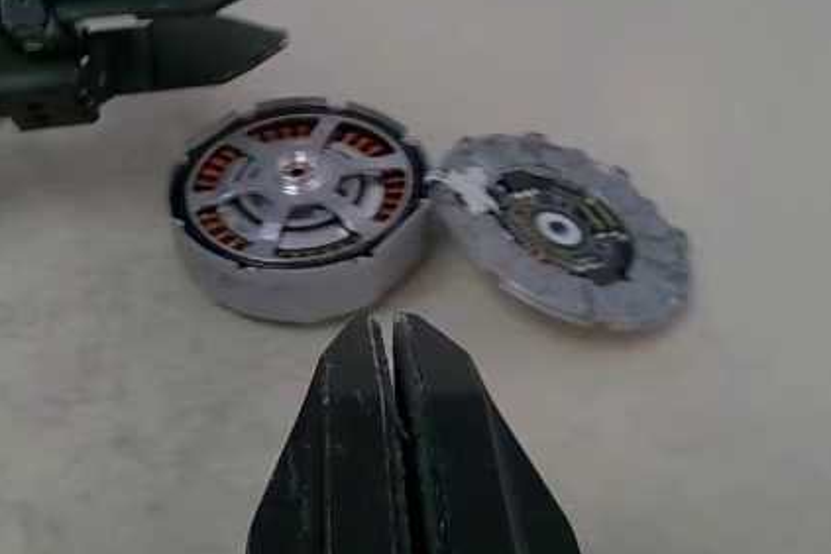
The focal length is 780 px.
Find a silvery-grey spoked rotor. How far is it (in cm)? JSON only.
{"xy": [556, 222], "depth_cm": 24.6}
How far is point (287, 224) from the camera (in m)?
0.24
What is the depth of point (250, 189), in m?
0.26
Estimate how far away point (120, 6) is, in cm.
22.6
